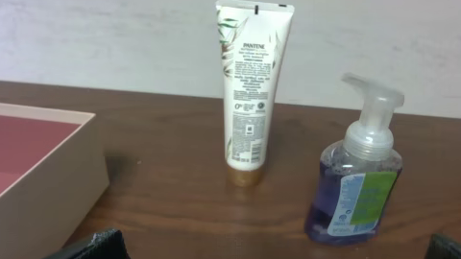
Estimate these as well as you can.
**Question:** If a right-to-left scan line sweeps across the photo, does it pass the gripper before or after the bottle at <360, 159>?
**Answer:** after

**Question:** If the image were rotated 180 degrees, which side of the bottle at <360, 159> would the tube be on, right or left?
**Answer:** right

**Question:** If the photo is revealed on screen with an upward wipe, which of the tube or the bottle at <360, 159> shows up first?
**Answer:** the bottle

